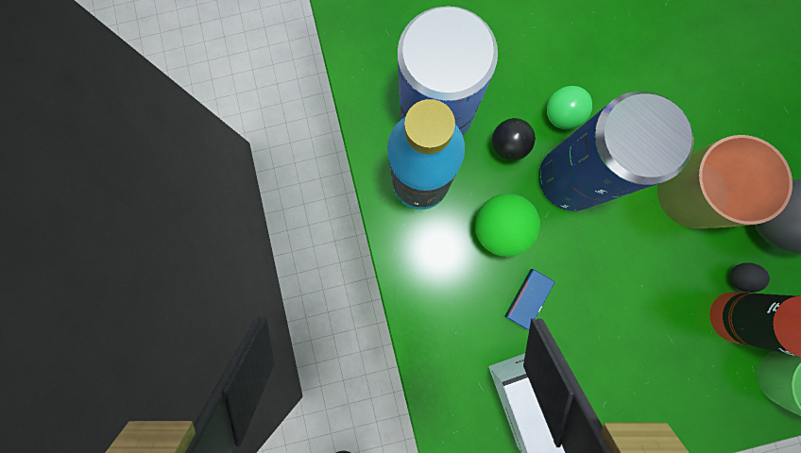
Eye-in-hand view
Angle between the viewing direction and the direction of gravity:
7 degrees
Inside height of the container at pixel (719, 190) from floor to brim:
2 in
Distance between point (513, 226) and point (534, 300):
3 in
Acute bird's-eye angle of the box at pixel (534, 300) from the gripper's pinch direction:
60 degrees
